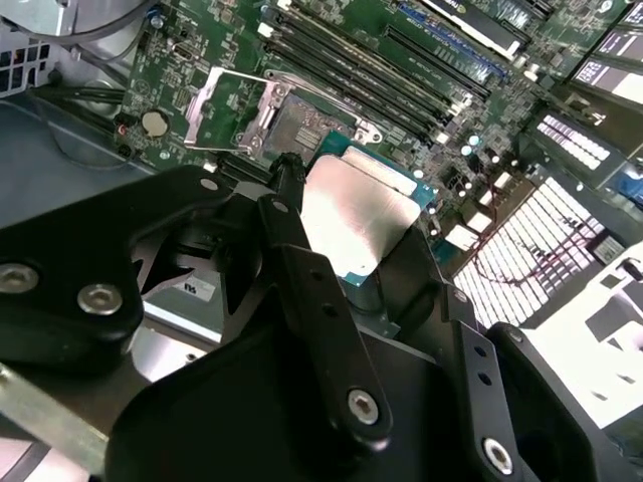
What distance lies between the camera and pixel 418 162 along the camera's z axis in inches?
12.93

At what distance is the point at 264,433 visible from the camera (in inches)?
2.40

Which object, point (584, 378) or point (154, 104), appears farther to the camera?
point (584, 378)

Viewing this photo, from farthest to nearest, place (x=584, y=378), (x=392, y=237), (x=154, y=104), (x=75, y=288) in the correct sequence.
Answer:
(x=584, y=378) > (x=154, y=104) > (x=392, y=237) > (x=75, y=288)

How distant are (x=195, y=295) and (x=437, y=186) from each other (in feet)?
0.70

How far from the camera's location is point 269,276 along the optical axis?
0.09m

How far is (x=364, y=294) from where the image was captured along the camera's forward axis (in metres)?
0.37

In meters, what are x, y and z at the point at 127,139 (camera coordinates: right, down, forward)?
(-0.163, -0.083, 0.333)

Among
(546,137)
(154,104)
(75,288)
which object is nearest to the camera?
(75,288)

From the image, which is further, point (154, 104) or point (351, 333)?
point (154, 104)

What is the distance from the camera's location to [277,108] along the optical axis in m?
0.31

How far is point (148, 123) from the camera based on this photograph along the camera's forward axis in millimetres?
319

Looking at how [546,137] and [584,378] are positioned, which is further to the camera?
[584,378]

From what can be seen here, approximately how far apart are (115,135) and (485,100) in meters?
0.30

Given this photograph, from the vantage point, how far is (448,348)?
9.6 centimetres

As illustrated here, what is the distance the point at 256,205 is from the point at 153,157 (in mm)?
268

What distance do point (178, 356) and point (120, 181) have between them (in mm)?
208

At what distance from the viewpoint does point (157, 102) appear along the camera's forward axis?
316 millimetres

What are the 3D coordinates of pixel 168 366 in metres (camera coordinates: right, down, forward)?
(-0.160, 0.136, 0.418)

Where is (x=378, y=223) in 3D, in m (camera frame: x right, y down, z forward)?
(0.022, -0.005, 0.152)

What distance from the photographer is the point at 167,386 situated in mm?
61

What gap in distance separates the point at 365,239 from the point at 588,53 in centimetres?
24.8
